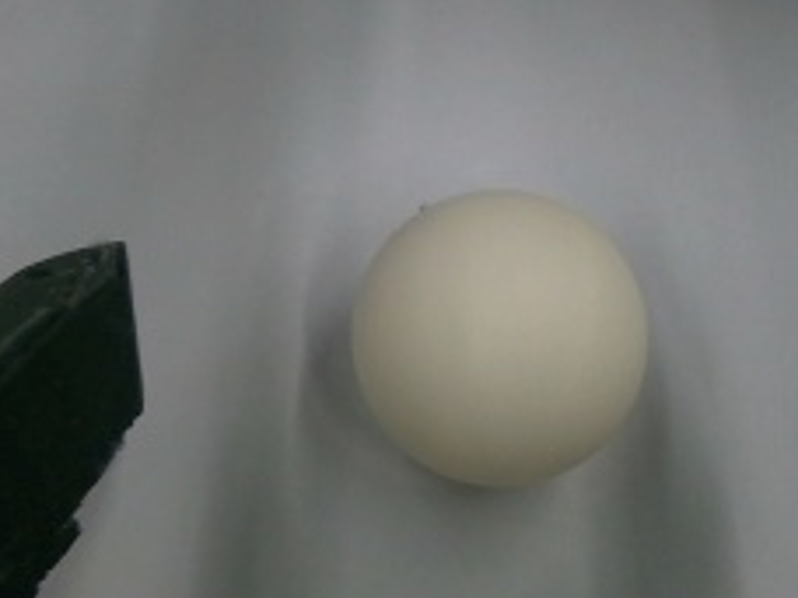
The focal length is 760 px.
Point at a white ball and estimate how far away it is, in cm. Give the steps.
Pixel: (498, 337)
Edges: (367, 273), (630, 405)
Span in pixels = √((630 - 367)² + (405 - 273)²) = 294 px
Real span ≈ 3.8 cm
Depth = focal length × real span / span in pixels = 760 × 3.8 / 294 = 9.8 cm
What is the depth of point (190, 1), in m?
0.153
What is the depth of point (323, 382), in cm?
12.2
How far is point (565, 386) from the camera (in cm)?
9.2
